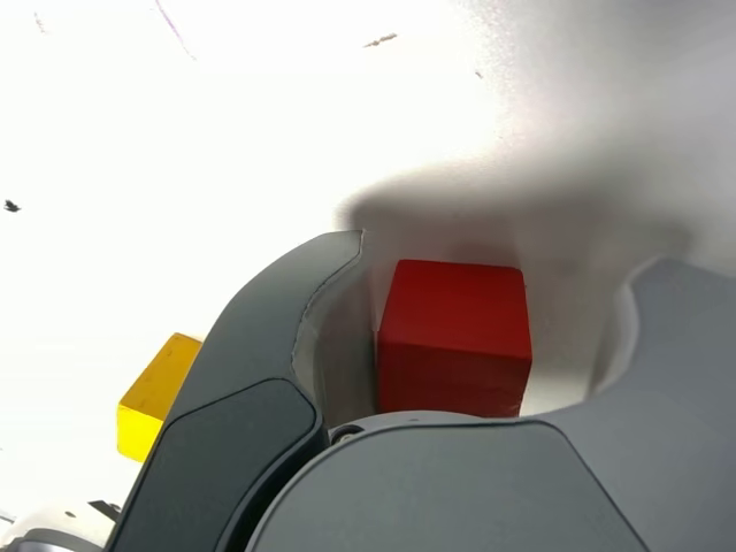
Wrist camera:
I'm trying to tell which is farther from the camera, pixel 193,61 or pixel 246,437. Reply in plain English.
Pixel 193,61 is further.
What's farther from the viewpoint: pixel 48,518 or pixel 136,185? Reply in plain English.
Pixel 48,518 is further.
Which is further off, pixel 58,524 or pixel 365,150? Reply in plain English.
Probably pixel 58,524.
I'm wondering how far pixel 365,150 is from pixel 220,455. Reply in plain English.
Best guess: 9.4 centimetres.
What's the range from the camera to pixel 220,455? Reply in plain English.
Depth: 6.4 centimetres.
